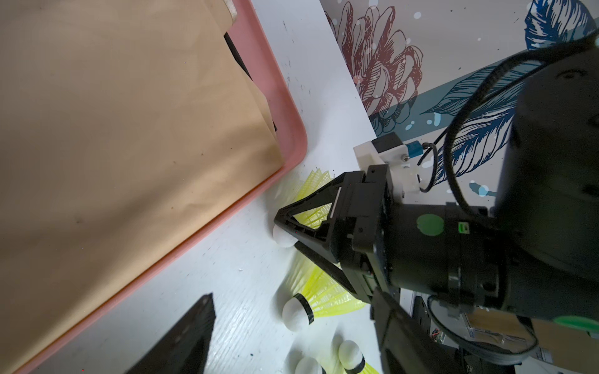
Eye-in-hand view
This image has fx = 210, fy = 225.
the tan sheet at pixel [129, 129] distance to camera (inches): 5.1
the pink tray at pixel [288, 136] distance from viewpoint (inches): 9.5
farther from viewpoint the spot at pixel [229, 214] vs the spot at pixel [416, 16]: spot at pixel [416, 16]
